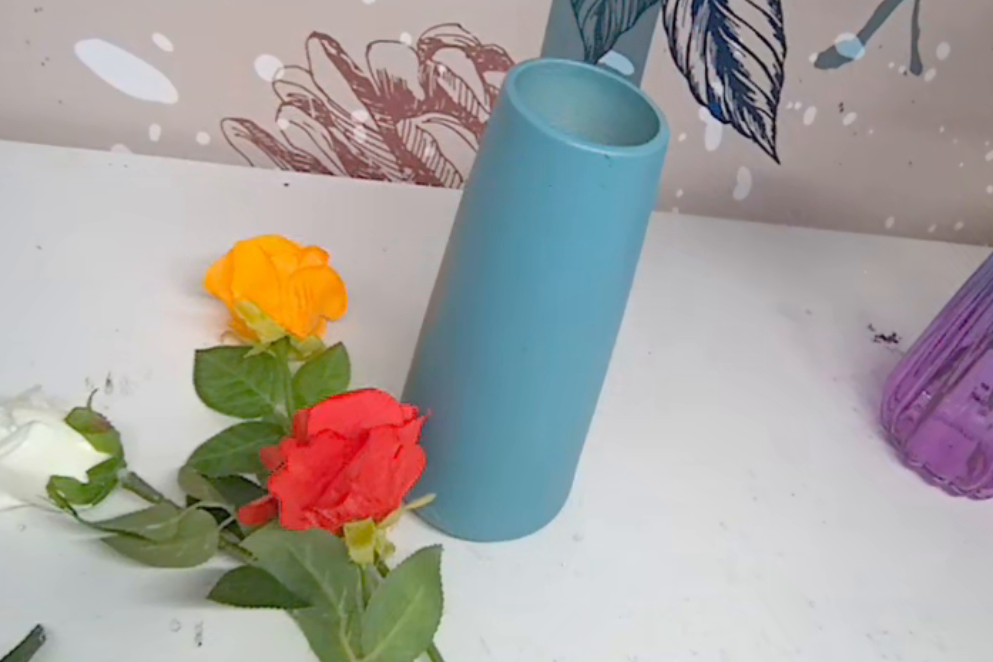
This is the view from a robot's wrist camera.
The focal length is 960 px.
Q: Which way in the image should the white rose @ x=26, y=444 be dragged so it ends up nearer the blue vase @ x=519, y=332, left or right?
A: Right.
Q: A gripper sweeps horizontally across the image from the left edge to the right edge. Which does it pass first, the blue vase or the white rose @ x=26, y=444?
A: The white rose.
